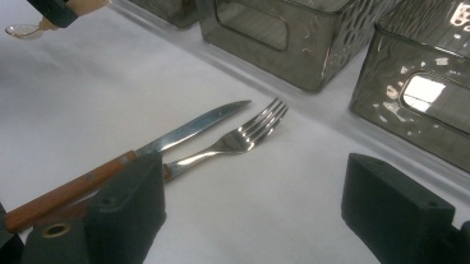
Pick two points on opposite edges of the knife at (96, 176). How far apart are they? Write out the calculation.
Actual size ≈ 18.8 cm
Endpoints: (7, 226), (229, 103)
Apparent size = sqrt((229 - 7)^2 + (226 - 103)^2) = 254 px
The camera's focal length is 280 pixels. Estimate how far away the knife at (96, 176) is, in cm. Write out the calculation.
Depth = focal length * actual size / apparent size = 280 * 18.8 / 254 = 20.7 cm
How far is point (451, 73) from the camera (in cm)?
16.0
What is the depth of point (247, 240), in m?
0.181
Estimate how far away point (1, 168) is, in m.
0.231
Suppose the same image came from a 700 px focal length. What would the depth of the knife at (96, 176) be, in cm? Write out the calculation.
Depth = focal length * actual size / apparent size = 700 * 18.8 / 254 = 51.8 cm
